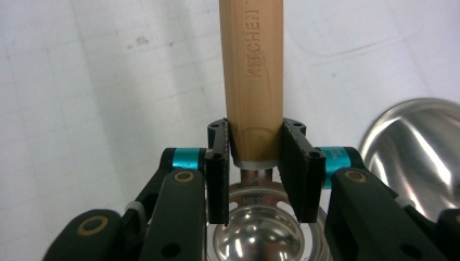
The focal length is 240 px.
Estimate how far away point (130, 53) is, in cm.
16.8
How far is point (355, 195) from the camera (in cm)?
6.0
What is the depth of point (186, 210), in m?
0.055
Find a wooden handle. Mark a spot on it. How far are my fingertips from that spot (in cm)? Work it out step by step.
Where the fingertips would meet: pixel (248, 144), depth ~ 11.2 cm
Wooden handle: pixel (251, 17), depth ~ 9.0 cm
Ahead = object depth - fingertip depth = 9.0 - 11.2 = -2.2 cm
Right of the fingertips ~ -0.1 cm
Down from the fingertips ~ -4.9 cm
Distance = sqrt(ahead**2 + right**2 + down**2) = sqrt((-2.2)**2 + (-0.1)**2 + (-4.9)**2) = 5.4 cm
